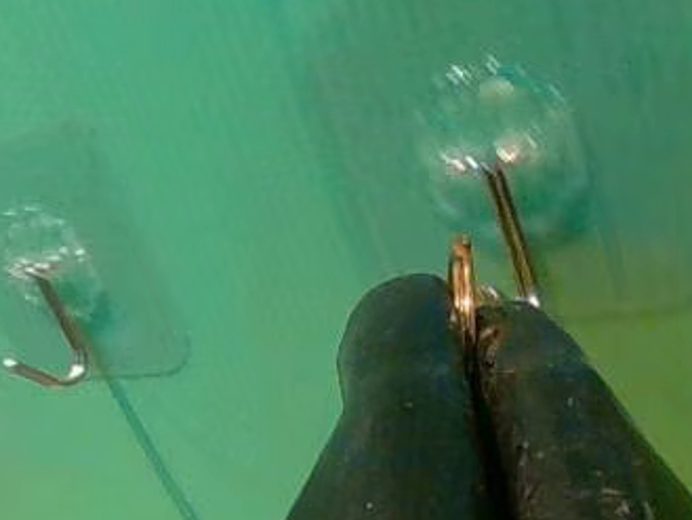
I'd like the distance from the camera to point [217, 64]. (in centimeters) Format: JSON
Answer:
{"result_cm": 15}
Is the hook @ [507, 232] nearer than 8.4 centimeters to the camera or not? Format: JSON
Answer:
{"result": false}
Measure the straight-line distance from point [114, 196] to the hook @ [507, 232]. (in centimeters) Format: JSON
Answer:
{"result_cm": 8}
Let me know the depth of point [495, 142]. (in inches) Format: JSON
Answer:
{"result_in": 5}
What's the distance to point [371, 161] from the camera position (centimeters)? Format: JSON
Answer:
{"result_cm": 14}
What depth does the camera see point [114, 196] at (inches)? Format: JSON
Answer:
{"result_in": 7}
